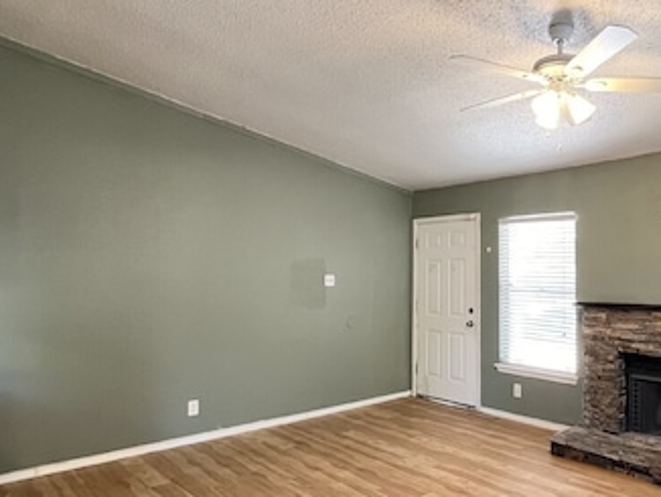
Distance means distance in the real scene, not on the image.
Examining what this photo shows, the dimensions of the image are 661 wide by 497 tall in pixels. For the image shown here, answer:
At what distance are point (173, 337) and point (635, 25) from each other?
4.08m

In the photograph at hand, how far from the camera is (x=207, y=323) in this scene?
4.85 meters

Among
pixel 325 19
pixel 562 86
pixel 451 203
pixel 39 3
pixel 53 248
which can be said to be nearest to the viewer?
pixel 562 86

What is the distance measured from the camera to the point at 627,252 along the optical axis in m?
3.87

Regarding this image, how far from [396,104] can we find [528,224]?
199 centimetres

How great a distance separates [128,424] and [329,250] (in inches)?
91.4

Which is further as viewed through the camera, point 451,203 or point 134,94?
point 451,203

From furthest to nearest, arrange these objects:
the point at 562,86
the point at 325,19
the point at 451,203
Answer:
the point at 451,203, the point at 325,19, the point at 562,86

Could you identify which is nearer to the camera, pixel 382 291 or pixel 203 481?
pixel 203 481

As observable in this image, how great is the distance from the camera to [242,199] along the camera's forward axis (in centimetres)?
507

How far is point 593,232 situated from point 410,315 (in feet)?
8.28

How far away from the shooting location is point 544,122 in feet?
7.89

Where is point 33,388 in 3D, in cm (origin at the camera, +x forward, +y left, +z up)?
(421, 200, -101)

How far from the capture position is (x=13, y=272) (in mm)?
4207

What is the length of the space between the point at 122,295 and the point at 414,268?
9.89 feet

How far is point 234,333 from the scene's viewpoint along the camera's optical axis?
4.97 metres

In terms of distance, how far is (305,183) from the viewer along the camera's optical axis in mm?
5403

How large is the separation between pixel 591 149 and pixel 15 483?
4877 mm

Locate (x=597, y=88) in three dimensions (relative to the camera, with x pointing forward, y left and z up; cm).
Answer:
(220, -124, 75)

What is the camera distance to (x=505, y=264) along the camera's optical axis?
502 cm

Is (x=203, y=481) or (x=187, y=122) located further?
(x=187, y=122)

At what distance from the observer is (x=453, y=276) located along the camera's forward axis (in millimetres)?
5540

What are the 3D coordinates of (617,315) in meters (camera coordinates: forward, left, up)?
(3.78, -2.36, -0.55)
